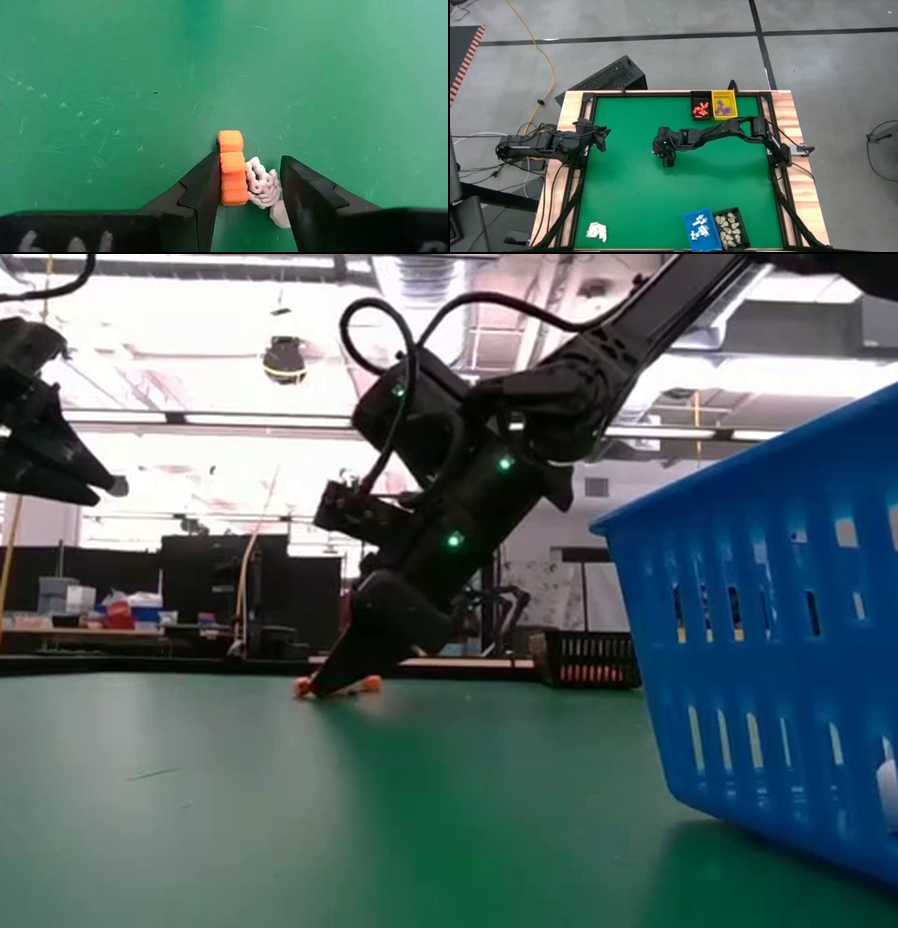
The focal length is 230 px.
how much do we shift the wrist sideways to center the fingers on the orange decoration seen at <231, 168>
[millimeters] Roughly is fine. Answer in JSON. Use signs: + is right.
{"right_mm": -8}
